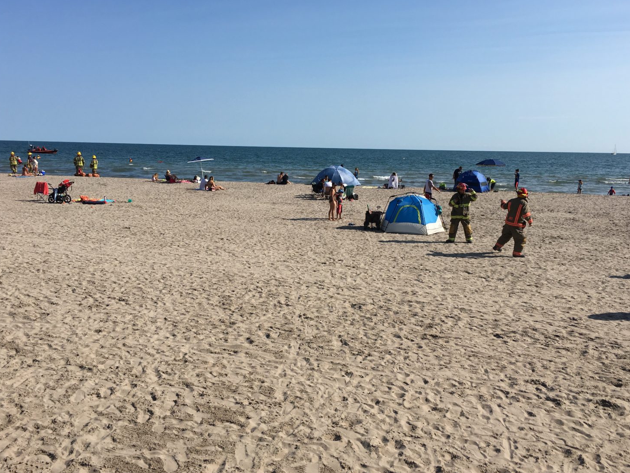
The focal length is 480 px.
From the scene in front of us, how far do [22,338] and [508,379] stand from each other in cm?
640

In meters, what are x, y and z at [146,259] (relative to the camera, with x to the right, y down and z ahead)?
(-3.89, 0.53, 11.12)

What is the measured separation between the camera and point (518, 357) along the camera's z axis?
6.44 m

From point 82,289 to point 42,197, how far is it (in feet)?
48.2

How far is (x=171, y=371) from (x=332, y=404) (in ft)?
6.72

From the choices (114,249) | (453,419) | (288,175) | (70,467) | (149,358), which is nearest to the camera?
(70,467)

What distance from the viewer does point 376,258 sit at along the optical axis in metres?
11.9

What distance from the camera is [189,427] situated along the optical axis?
15.8 feet

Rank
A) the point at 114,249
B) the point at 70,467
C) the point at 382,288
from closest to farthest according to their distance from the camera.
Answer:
the point at 70,467, the point at 382,288, the point at 114,249

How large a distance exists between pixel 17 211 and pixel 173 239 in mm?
7756

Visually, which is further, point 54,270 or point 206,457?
point 54,270

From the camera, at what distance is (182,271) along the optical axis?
33.3ft

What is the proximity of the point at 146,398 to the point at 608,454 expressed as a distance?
15.3 feet

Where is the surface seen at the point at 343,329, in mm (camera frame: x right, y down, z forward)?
(433, 1406, 7276)

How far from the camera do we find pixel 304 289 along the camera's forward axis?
9.21 metres

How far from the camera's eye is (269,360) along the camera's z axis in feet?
20.6

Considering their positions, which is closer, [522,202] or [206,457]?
[206,457]

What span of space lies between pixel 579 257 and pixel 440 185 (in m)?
17.9

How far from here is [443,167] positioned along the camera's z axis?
71.6 m

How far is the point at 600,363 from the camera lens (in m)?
6.28

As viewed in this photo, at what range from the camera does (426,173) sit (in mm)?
53303

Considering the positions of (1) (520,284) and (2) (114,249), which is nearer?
(1) (520,284)

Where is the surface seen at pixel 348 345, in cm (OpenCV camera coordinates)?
(47, 152, 673)
